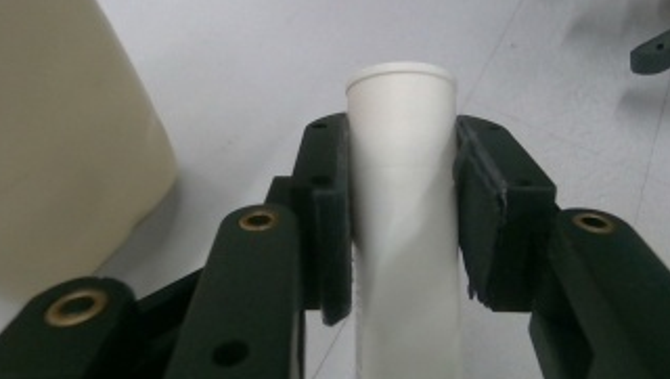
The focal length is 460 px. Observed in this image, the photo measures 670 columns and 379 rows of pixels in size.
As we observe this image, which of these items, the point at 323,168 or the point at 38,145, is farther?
the point at 38,145

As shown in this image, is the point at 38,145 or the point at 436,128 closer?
the point at 436,128

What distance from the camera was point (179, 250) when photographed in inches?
7.41

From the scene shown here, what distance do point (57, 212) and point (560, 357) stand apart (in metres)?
0.145

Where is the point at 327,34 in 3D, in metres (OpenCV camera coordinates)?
(-0.003, -0.086, 0.253)

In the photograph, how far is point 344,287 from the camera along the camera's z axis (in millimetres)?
84

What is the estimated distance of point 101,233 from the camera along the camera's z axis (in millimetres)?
168

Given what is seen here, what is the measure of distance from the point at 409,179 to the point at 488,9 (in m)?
0.217

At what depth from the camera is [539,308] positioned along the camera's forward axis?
7.8cm

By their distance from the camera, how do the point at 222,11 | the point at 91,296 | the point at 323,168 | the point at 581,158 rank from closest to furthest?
the point at 91,296, the point at 323,168, the point at 581,158, the point at 222,11

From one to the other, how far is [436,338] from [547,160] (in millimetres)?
149

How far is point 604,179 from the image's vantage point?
0.667ft

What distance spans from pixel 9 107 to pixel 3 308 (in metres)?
0.098

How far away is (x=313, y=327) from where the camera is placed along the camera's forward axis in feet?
0.560

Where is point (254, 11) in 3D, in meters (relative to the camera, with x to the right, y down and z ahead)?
(-0.045, -0.101, 0.263)

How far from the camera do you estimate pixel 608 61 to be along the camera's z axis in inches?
9.58

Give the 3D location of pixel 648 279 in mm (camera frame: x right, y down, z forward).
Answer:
(44, 13, 60)

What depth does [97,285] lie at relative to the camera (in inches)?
2.61

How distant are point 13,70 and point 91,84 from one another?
2.2 centimetres

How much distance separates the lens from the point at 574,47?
249mm

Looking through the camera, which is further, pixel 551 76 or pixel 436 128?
pixel 551 76

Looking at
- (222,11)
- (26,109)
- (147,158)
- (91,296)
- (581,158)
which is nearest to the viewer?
(91,296)
